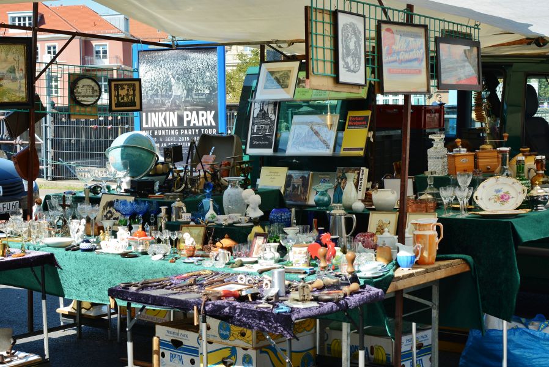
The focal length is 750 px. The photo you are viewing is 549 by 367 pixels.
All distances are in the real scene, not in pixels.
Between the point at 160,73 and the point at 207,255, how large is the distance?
7.62 metres

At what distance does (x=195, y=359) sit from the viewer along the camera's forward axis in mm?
4859

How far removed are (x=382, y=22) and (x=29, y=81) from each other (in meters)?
3.29

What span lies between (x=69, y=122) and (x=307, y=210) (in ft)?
45.7

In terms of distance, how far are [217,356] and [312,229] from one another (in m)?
1.29

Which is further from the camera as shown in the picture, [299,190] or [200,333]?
[299,190]

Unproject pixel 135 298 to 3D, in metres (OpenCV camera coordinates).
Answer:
(-0.72, 0.60, 3.87)

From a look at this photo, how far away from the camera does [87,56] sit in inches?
1843

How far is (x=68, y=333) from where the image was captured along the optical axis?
670 centimetres

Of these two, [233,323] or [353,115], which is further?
[353,115]

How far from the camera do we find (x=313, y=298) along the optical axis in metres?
3.67

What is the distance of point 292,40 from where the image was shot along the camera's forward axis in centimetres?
856

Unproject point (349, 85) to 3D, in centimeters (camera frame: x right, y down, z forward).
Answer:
(41, -54, 412)

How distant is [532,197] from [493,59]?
90.3 inches

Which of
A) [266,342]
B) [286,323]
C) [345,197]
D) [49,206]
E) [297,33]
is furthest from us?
[297,33]

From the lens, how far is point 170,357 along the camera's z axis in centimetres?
504

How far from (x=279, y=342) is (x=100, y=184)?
291cm

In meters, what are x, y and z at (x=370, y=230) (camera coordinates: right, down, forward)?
(0.66, 0.32, 5.19)

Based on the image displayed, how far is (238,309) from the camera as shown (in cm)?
354

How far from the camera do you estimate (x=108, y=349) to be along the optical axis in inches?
243

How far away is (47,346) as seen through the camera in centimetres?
529

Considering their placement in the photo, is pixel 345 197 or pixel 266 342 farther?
pixel 345 197

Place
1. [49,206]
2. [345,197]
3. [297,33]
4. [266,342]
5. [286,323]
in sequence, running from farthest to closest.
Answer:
1. [297,33]
2. [49,206]
3. [345,197]
4. [266,342]
5. [286,323]
